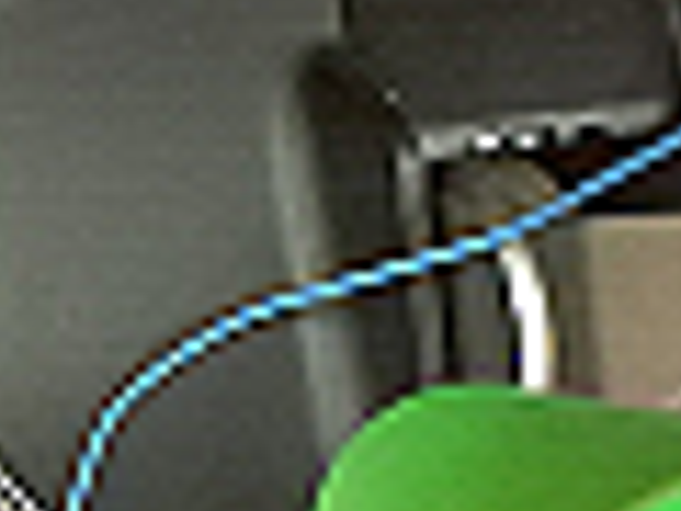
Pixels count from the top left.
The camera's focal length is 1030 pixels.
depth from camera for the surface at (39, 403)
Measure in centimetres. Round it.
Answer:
37 cm
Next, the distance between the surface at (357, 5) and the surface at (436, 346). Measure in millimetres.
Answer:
155 mm
